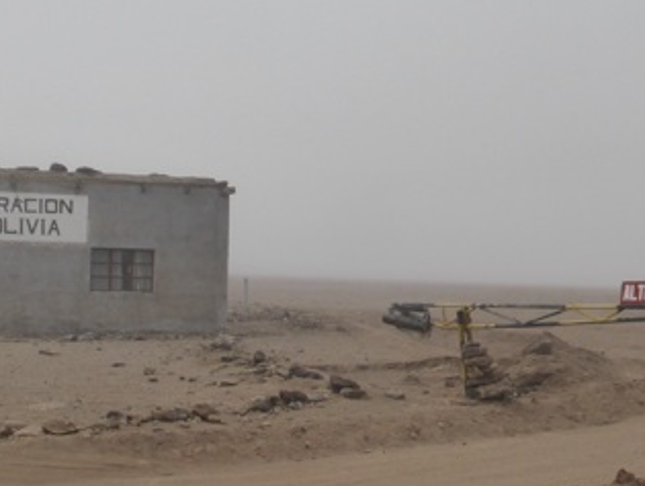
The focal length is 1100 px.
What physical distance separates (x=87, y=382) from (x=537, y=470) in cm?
805

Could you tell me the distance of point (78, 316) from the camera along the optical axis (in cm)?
2434

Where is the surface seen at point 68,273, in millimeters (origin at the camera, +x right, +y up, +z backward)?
(-5639, -688, -24341)

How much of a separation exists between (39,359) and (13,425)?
681cm

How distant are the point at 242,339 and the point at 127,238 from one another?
11.3 ft

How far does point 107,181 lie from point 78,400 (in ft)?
35.4

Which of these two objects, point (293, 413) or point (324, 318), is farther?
point (324, 318)

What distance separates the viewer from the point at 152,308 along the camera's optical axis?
2497 cm

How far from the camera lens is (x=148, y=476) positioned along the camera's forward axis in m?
10.9

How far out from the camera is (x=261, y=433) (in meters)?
12.5

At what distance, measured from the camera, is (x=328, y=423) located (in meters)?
13.2

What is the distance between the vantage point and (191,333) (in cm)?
2517

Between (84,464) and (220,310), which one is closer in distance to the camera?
(84,464)

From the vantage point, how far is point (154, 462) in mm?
11496

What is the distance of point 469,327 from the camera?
1499 centimetres

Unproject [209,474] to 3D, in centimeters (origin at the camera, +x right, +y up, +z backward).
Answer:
(-112, -231, -1094)

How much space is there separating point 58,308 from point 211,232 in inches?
152

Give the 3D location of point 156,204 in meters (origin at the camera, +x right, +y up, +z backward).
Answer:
(-3.79, 0.88, -25.09)

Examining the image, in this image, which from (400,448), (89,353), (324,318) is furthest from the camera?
(324,318)

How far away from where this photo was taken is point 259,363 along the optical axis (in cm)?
1844

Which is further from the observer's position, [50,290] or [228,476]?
[50,290]

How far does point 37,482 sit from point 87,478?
48 centimetres

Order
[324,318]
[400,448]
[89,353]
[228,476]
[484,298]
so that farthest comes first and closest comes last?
[484,298] → [324,318] → [89,353] → [400,448] → [228,476]
